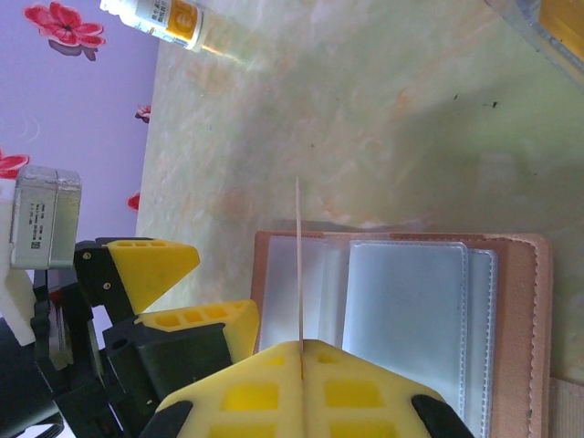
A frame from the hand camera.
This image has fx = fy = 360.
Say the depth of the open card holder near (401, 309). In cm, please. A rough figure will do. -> 14 centimetres
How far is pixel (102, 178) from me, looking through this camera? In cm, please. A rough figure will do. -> 65 centimetres
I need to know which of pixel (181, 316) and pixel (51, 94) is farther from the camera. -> Pixel (51, 94)
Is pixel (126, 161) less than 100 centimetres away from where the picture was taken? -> Yes
